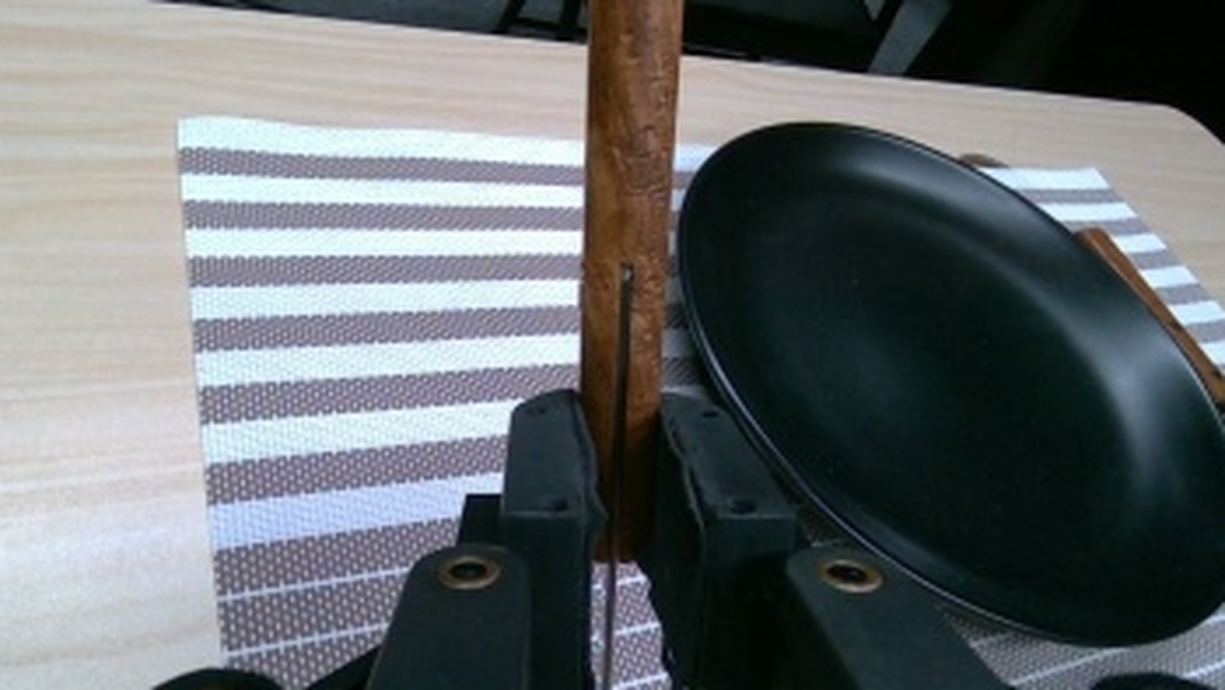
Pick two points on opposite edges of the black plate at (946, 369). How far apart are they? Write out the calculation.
Actual size ≈ 20.5 cm
Edge pixels: (705, 167), (1224, 600)
Size in the image = √((1224 - 705)² + (600 - 167)²) = 676 px
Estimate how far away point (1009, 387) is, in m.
0.275
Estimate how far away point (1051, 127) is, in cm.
43.1
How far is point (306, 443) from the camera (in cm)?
19.4
